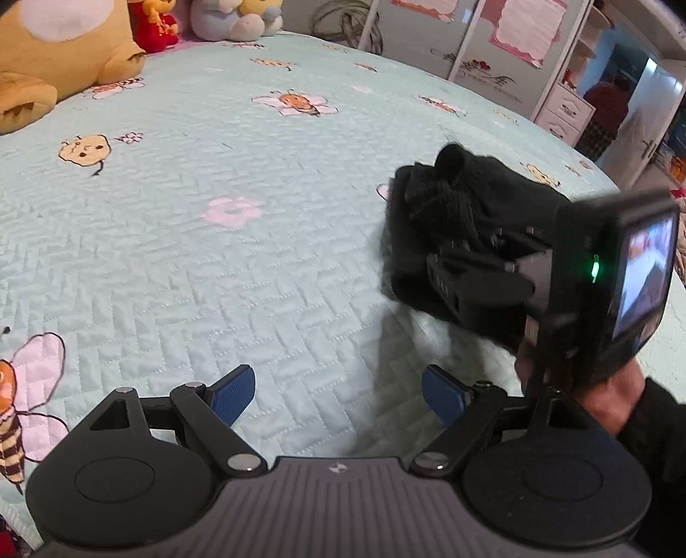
Along the camera's optical axis, how much farther is the surface at (289,204) than the pale green quilt near (215,266) (cm)? Answer: 6.7 centimetres behind.
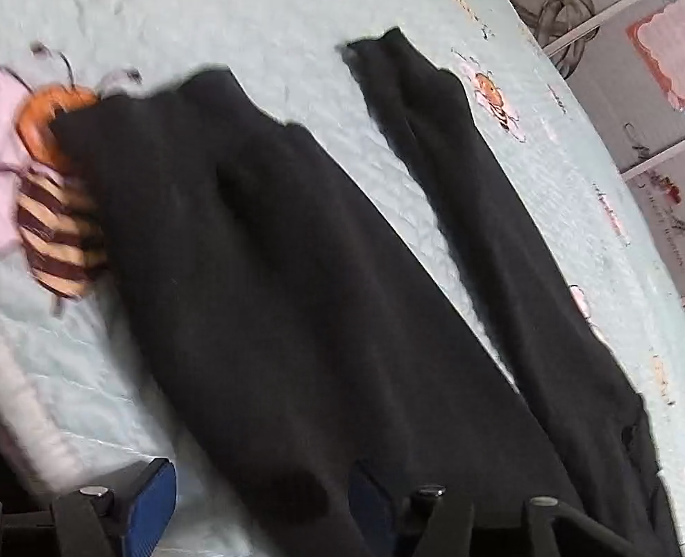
Along the camera's optical axis, how much farther is the surface at (504,164) than the surface at (53,148) (cm)? Answer: 36.5 centimetres behind.
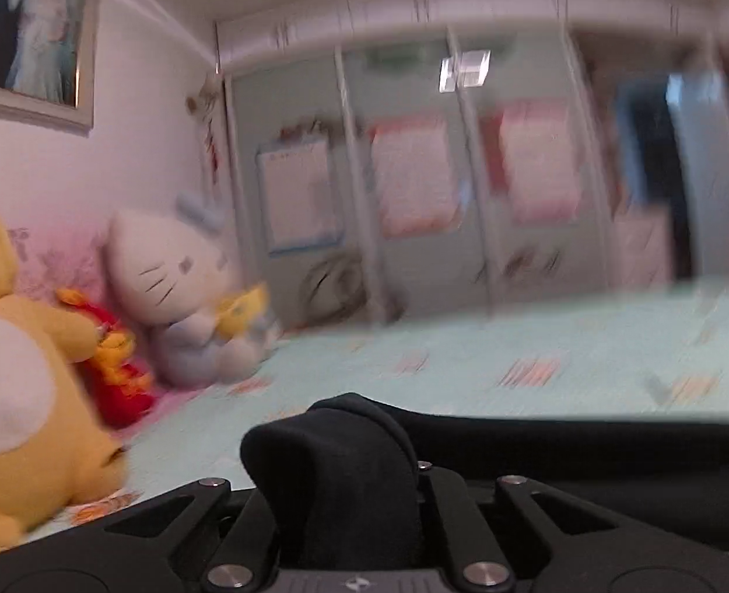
Along the camera's optical axis, how much farther is the surface at (529,215) than the surface at (600,544) (cm)? Answer: 212.2 centimetres behind.
